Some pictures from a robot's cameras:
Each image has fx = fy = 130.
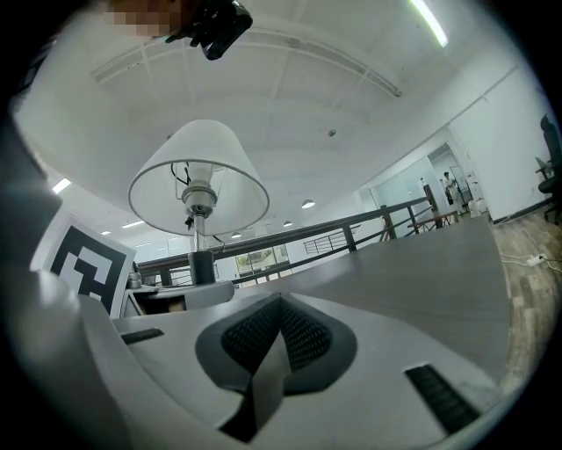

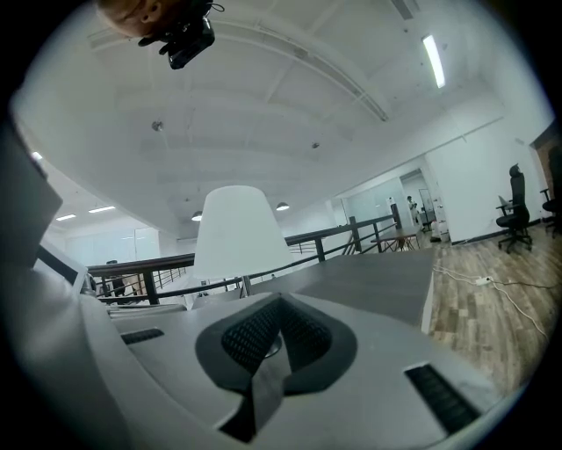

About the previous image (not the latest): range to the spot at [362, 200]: 4.2m
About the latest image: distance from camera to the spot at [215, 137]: 2.6m
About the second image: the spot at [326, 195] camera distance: 4.6m
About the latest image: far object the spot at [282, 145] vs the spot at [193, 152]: the spot at [282, 145]
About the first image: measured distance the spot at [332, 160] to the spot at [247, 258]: 7.1m
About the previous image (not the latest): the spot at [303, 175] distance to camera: 5.1m
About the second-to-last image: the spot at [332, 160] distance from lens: 4.5m
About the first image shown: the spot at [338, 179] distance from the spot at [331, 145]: 1.3m
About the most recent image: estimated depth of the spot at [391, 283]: 0.4m
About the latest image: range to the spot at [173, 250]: 5.4m
